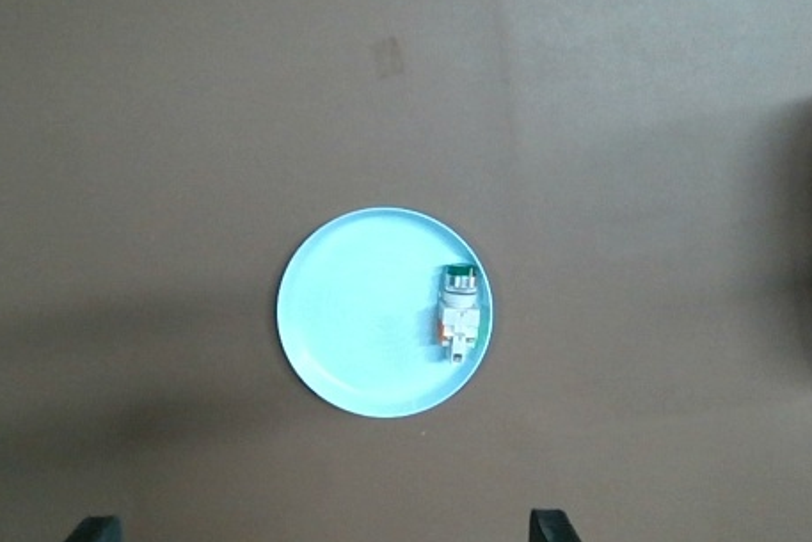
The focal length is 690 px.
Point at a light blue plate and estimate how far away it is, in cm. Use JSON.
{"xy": [358, 301], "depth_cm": 60.1}
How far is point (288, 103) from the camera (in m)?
0.577
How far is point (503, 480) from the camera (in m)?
0.629
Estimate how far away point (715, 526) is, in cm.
63.1
